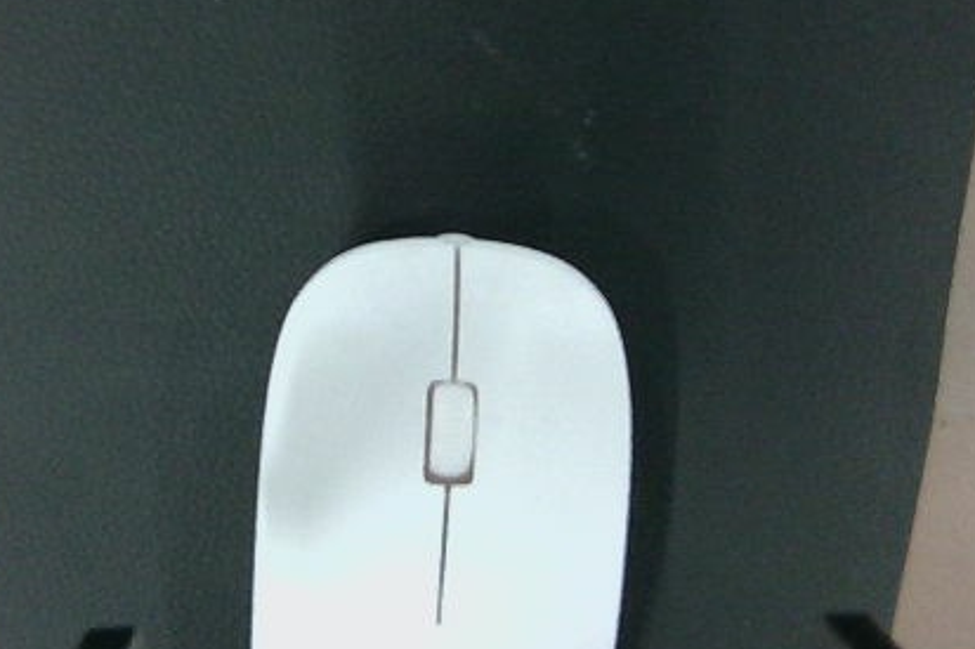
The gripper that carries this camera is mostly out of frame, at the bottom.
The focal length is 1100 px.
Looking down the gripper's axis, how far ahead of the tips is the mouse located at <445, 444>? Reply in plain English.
Around 15 mm to go.

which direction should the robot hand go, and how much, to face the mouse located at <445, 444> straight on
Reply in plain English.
3 mm to the left and 26 mm up in the gripper's frame.

